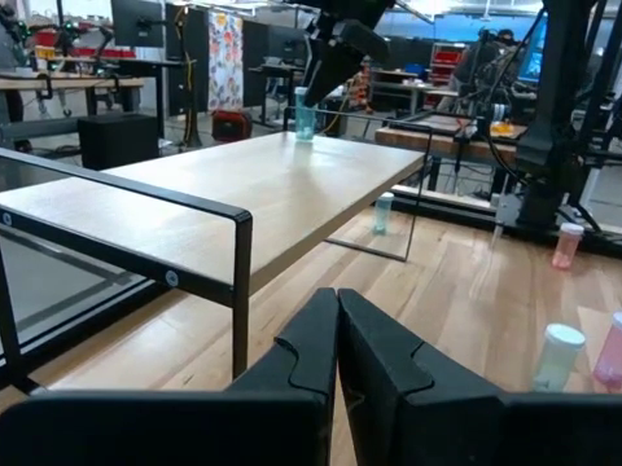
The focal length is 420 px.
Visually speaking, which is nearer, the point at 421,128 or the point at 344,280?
the point at 344,280

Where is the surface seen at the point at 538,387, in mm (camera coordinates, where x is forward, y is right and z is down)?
(336, 183, 124)

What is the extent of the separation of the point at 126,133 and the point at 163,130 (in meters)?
0.674

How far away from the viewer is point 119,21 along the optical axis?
2.940m

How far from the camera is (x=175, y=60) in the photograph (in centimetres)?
309.2

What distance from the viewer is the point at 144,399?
0.034 m

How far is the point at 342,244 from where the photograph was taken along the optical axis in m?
0.596

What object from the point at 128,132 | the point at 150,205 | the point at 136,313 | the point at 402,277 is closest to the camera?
the point at 150,205

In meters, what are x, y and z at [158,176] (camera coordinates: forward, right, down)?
(0.321, -0.117, -0.043)

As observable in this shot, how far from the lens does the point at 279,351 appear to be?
2.77 inches

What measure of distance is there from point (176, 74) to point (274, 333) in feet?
10.655

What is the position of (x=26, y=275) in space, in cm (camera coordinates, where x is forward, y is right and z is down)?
(198.7, -137.1, 20.3)

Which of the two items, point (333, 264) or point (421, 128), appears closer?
point (333, 264)

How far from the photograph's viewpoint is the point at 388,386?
2.53 inches

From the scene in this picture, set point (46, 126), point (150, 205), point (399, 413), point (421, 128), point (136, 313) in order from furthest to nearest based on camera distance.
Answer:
point (46, 126) > point (421, 128) > point (136, 313) > point (150, 205) > point (399, 413)

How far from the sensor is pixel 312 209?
27.6 cm

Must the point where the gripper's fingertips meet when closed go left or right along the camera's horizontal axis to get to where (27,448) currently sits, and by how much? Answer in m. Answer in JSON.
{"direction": "left", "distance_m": 0.032}

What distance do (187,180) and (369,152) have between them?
0.743ft

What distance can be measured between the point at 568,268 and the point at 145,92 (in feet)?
11.349

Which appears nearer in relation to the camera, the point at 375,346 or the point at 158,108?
the point at 375,346

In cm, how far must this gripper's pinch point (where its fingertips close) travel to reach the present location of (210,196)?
19.6

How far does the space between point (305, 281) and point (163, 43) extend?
10.423 ft

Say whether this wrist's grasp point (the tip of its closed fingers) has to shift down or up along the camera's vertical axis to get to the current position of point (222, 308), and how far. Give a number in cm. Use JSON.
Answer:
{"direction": "down", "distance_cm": 5.6}

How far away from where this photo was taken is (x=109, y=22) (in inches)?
122.61

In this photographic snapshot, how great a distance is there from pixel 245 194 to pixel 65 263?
2.223 m

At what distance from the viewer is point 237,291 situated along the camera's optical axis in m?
0.176

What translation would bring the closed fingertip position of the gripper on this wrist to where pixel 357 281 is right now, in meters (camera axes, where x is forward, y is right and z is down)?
(0.387, 0.046, 0.037)
